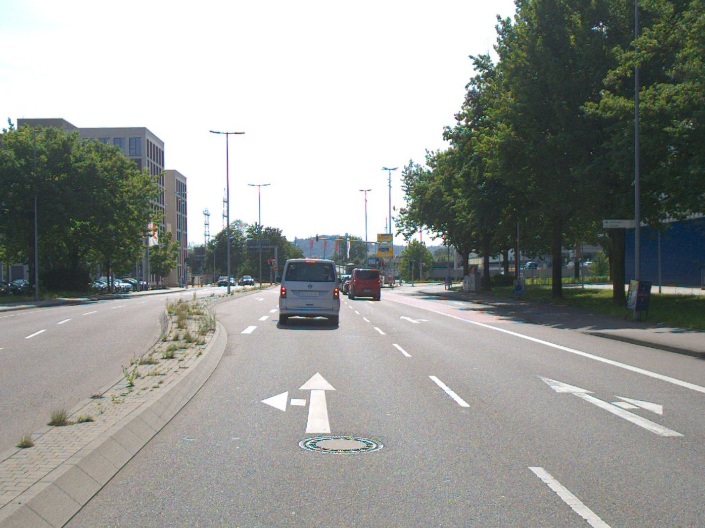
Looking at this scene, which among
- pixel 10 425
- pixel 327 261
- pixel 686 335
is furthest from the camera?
pixel 327 261

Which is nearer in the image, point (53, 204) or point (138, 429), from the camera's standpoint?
point (138, 429)

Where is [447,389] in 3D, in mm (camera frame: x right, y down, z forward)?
(1265, 1607, 10972)

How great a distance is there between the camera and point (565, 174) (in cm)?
3581

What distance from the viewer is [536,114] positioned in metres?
35.6

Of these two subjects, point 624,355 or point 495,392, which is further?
point 624,355

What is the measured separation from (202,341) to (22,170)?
38.3 metres

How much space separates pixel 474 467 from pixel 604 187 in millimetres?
29584

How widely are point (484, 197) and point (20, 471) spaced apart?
139 ft

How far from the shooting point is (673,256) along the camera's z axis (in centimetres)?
6477

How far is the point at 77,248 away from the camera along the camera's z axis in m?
66.6

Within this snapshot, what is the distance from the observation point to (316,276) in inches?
947

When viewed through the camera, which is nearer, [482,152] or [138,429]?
[138,429]

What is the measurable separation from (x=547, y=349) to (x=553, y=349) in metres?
0.12

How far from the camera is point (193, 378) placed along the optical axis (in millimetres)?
10721

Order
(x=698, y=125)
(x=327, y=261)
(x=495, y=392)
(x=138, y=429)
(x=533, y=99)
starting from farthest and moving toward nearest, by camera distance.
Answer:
(x=533, y=99) > (x=698, y=125) > (x=327, y=261) > (x=495, y=392) > (x=138, y=429)

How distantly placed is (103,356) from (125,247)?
2131 inches

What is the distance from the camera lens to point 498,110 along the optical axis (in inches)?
1522

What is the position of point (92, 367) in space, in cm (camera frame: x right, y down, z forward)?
(-436, 165, 1357)

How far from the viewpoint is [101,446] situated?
6.37m

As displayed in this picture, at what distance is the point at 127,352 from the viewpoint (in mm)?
16205

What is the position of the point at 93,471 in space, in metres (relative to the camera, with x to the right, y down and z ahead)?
(-1.86, 1.43, 5.82)

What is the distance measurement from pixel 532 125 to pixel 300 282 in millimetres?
17045
